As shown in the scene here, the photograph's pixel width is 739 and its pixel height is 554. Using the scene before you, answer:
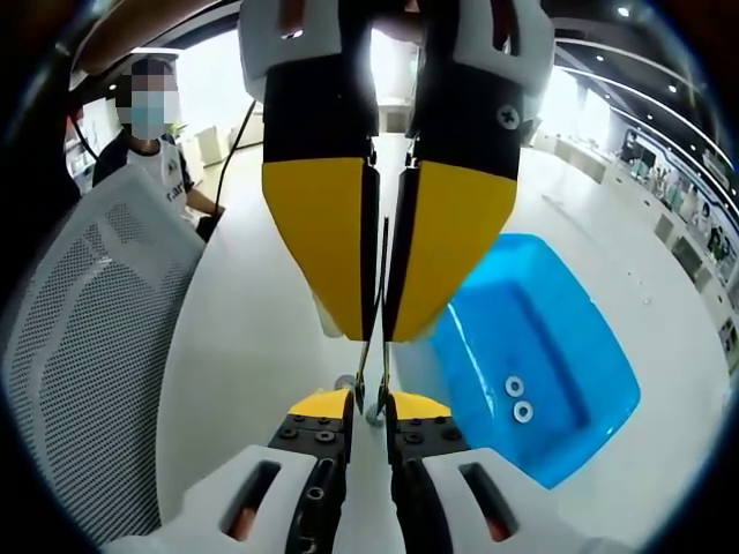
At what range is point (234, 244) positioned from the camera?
254 millimetres

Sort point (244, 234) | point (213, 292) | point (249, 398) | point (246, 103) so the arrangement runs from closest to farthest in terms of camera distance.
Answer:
point (249, 398) → point (213, 292) → point (244, 234) → point (246, 103)

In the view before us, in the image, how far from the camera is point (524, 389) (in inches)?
5.23

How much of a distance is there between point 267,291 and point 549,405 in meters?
0.244

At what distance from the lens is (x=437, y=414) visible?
0.260 feet

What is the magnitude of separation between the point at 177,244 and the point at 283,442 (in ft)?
0.887

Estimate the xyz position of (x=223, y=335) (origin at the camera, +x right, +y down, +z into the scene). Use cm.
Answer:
(-12.0, 4.3, 16.7)

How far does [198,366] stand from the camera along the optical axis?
145 millimetres

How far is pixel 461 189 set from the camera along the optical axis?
42 mm

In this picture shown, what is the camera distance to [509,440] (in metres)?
0.109

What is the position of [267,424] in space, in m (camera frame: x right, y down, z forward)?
(-0.065, 0.089, 0.123)

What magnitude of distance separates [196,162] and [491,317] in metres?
3.784

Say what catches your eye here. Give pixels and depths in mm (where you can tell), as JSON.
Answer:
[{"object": "blue container", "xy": [554, 334], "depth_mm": 155}, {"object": "mesh chair", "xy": [80, 346]}]

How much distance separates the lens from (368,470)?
4.21 inches

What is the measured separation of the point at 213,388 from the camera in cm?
13.5

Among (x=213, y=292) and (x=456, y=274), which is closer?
(x=456, y=274)

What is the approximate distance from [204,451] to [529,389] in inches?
8.79
